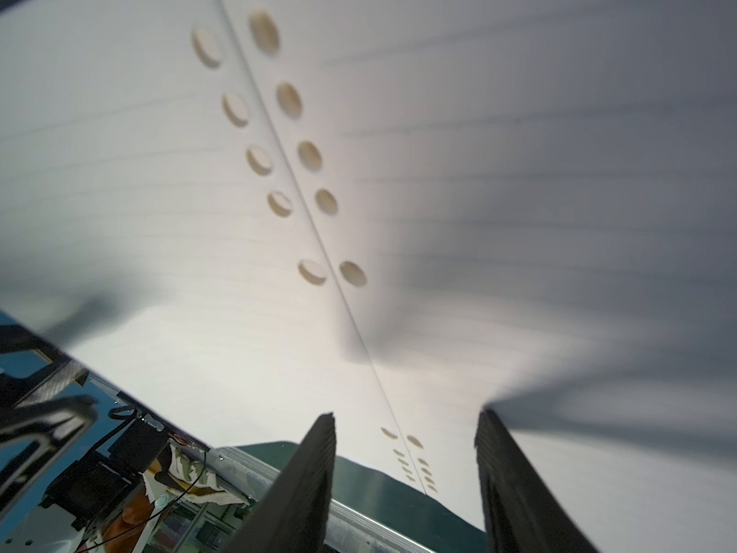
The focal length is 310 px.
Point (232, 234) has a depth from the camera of 8.9 centimetres.
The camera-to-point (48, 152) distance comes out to 9.4 centimetres.
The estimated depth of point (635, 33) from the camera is 3.2 centimetres.
